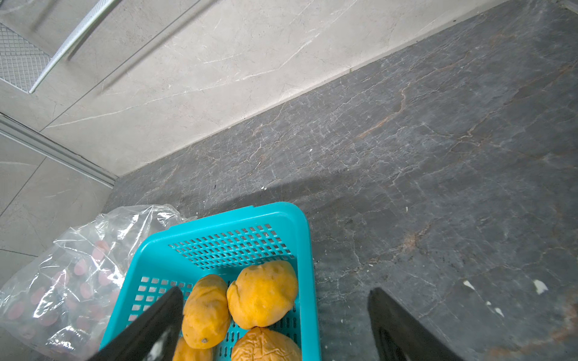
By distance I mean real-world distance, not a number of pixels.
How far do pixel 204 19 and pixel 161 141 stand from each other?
0.371 metres

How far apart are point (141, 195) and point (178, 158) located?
0.147 metres

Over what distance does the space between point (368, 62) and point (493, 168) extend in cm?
27.7

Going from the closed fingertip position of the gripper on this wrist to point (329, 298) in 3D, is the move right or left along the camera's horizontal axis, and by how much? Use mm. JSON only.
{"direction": "right", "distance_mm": 60}

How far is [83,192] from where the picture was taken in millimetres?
696

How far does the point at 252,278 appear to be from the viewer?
0.230 meters

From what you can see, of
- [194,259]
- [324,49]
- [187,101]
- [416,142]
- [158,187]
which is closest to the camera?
[416,142]

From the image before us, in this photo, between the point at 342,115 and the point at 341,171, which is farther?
the point at 342,115

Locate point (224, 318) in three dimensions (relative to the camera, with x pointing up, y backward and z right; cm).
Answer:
(-14.7, -23.3, -6.3)

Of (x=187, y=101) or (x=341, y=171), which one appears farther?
(x=187, y=101)

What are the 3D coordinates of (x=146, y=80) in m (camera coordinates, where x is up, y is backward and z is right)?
(0.218, -0.470, -0.308)

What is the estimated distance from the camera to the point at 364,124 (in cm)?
33.6

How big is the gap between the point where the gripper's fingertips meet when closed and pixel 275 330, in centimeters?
18.9

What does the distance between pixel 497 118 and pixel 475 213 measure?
0.124m

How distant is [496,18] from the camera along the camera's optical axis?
0.316 m

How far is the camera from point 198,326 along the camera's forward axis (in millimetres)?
221

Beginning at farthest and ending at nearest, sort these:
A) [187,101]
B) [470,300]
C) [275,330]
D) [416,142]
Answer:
[187,101]
[416,142]
[275,330]
[470,300]

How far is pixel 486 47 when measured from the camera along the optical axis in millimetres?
301

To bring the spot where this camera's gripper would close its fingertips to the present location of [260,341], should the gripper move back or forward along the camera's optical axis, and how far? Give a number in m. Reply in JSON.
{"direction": "forward", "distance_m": 0.110}

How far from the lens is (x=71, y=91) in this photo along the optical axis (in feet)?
1.632

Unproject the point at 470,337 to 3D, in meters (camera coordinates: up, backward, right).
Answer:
(-0.128, -0.177, 0.168)

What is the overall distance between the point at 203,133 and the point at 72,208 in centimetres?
50.9

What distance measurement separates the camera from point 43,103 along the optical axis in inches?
20.79

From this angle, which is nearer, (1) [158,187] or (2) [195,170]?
(2) [195,170]

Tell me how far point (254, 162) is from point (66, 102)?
0.532m

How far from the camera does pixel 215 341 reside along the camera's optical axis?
0.228m

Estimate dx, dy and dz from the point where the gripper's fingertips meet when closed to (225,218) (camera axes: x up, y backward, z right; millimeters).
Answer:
(9, -143, -63)
